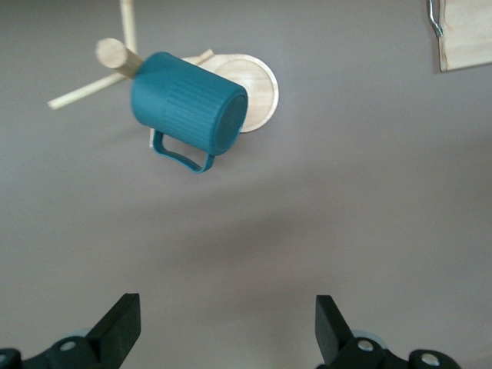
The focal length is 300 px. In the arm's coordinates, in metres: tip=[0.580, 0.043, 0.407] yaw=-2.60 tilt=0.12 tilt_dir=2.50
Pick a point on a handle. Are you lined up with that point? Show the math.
Handle: at (159, 147)
Where the gripper would land: (232, 177)
Error right in the picture ≈ -0.099 m
Error up in the picture ≈ 0.066 m
Picture right, in the arm's axes = (cos(yaw), sin(yaw)) = (cos(-2.60), sin(-2.60)) = (-0.857, -0.516)
Picture up, in the arm's axes = (-sin(yaw), cos(yaw)) = (0.516, -0.857)
Move = error right × picture right + error up × picture up = -0.099 × (-0.857, -0.516) + 0.066 × (0.516, -0.857) = (0.119, -0.005) m
Goal = tip + move = (0.580, 0.043) + (0.119, -0.005) = (0.699, 0.038) m
Distance to move = √(0.119² + (-0.005)²) = 0.119 m
Lined up (within 0.02 m)? 0.119 ≥ 0.02, so no
